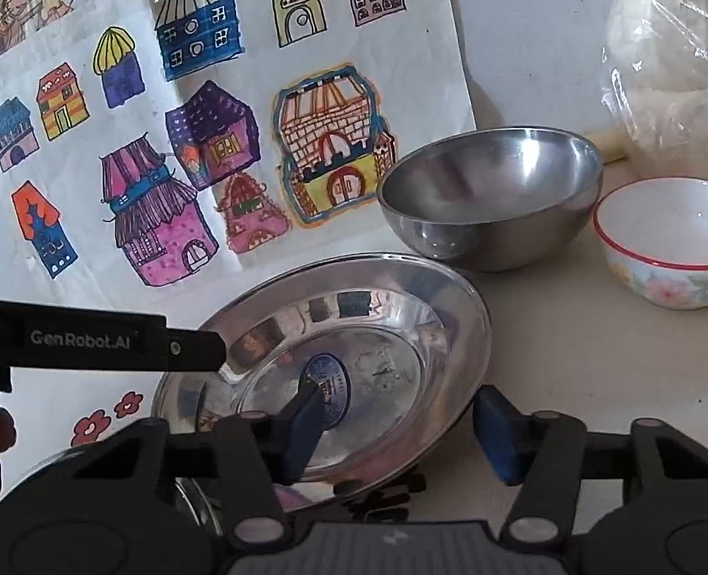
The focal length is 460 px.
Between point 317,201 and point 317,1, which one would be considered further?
point 317,201

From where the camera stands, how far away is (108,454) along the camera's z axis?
7.5cm

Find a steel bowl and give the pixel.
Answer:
(493, 197)

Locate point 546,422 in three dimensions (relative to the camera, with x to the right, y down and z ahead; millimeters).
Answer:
(39, 28, 88)

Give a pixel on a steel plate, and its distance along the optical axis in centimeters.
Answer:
(341, 348), 20.2 centimeters

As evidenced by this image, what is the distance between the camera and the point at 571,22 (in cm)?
27.9

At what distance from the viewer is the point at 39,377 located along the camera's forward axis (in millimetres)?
318

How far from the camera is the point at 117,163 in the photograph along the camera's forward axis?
1.000 feet

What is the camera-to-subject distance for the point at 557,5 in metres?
0.272

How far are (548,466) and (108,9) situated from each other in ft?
1.135

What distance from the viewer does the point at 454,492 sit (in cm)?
15.2

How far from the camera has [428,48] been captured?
287mm

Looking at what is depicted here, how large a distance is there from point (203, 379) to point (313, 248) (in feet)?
0.552

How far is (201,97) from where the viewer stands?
0.288 meters

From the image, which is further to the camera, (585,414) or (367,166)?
(367,166)

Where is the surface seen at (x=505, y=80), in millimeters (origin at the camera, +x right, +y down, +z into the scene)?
(107, -150, 301)

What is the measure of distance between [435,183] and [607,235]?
11.4 centimetres

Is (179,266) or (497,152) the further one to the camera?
(179,266)

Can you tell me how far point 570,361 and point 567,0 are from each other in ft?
0.875

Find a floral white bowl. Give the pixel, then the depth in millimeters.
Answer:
(682,241), 203 millimeters
